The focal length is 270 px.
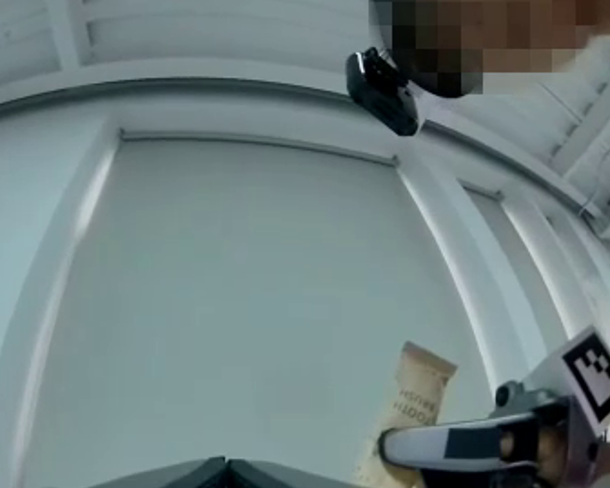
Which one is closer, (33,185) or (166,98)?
(33,185)

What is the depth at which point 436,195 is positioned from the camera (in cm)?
144.7

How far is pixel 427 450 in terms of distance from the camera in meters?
0.134

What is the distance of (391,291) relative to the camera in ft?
3.448

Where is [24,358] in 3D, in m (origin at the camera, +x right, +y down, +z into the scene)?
(-0.686, 0.243, 0.406)

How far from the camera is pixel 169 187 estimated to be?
107.5 centimetres

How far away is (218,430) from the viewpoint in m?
0.537

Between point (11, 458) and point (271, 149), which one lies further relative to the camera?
point (271, 149)

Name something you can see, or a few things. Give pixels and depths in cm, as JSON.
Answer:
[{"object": "packet", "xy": [422, 405], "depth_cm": 18.3}]

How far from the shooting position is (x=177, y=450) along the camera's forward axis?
1.537ft

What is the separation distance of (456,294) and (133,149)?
1.632 meters

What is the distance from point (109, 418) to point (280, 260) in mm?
734

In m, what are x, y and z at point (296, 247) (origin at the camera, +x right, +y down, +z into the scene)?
(-0.029, 0.013, 1.039)

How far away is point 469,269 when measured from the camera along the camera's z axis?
1.203m

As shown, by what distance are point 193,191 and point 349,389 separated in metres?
0.943

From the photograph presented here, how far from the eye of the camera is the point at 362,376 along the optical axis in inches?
30.55

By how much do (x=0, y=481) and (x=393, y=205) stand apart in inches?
70.27

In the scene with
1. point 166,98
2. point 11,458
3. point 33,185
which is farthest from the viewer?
point 166,98
